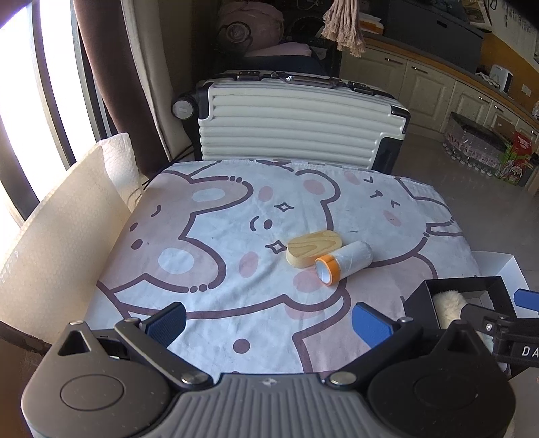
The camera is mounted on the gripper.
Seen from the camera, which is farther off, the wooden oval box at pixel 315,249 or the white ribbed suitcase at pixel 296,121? the white ribbed suitcase
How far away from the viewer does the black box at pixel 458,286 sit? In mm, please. 306 millimetres
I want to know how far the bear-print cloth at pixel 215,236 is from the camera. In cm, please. 42.1 centimetres
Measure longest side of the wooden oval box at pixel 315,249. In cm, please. 9.5 centimetres
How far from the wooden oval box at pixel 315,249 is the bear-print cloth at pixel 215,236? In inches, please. 6.6 inches
